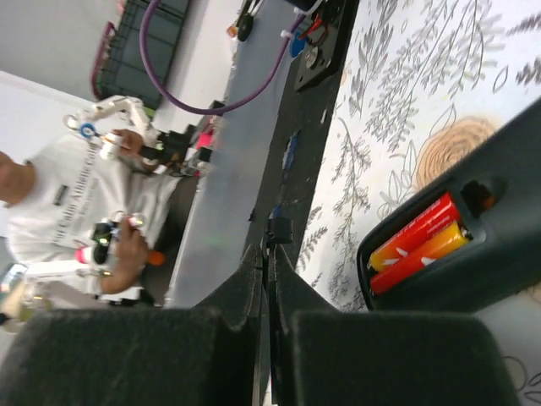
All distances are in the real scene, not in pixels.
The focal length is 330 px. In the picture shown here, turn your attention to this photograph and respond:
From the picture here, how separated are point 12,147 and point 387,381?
2.377 metres

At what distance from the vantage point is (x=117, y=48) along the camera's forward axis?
6.360 feet

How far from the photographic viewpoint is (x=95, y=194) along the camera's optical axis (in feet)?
3.384

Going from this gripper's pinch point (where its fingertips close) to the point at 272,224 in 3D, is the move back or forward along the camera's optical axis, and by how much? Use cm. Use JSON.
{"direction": "back", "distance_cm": 2.1}

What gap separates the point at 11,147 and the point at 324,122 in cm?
221.2

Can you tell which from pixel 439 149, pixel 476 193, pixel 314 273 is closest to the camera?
pixel 476 193

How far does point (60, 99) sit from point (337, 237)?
227.5 cm

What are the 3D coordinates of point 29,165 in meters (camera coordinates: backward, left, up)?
(-0.999, 0.736, 0.126)

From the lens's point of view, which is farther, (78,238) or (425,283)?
(78,238)

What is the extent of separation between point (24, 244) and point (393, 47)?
1.113m

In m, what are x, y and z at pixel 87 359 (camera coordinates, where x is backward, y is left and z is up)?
(-0.031, 0.017, -0.015)

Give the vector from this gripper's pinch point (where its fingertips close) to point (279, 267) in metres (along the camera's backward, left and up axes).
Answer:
(0.039, -0.004, -0.001)

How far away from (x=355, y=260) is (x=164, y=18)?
92.16 inches

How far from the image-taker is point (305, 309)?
0.253 ft

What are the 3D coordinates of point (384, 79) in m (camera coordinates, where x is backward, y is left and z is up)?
(-0.201, -0.069, 0.077)

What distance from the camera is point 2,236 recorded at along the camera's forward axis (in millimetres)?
1728

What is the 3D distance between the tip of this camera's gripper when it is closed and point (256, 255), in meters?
0.025

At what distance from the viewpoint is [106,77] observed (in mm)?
1946

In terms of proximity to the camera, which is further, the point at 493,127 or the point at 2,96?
the point at 2,96

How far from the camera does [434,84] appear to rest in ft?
0.528

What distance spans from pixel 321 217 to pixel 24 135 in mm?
2240

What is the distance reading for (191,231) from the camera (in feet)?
2.259

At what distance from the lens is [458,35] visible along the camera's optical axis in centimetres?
15.5

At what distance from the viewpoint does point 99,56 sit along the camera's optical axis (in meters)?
1.964

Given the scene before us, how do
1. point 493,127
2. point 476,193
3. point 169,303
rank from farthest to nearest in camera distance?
1. point 169,303
2. point 493,127
3. point 476,193

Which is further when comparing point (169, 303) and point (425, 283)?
point (169, 303)

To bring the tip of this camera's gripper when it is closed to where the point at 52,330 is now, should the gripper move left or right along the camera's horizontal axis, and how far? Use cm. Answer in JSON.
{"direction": "left", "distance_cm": 2.1}
